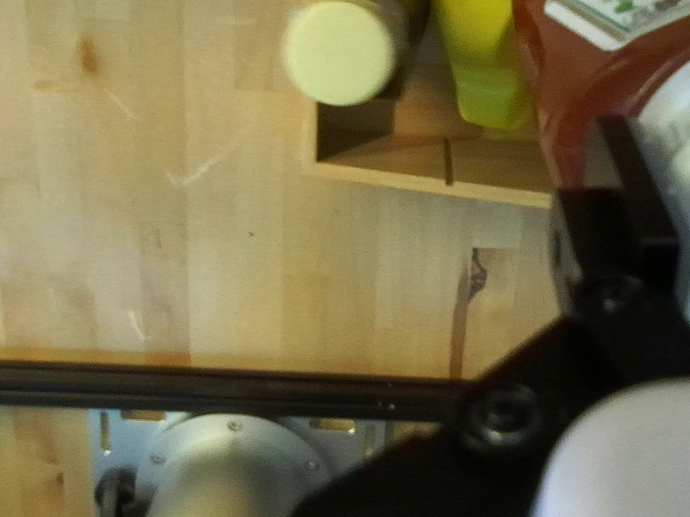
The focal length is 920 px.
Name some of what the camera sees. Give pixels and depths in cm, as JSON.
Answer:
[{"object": "ketchup bottle", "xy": [588, 38], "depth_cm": 17.5}]

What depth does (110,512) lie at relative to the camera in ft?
2.016

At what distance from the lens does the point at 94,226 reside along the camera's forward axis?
559mm

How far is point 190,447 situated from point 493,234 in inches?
9.15

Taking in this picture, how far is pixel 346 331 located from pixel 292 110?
0.475 ft

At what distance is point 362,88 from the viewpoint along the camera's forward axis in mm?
291

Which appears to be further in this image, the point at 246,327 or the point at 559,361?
the point at 246,327

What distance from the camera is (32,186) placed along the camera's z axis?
551 millimetres

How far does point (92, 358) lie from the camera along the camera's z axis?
59.9 cm

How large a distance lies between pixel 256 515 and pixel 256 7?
30.6cm

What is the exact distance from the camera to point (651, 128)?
152 millimetres

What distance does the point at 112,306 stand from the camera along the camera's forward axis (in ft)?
1.909

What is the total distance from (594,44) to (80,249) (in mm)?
446

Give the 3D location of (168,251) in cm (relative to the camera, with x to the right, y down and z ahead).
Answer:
(-10.4, -0.5, 56.3)

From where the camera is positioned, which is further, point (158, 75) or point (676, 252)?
point (158, 75)

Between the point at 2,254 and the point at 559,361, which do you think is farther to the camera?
the point at 2,254

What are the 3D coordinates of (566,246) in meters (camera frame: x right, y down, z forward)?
(0.034, -0.002, 0.139)

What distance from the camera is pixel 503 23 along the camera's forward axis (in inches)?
13.99
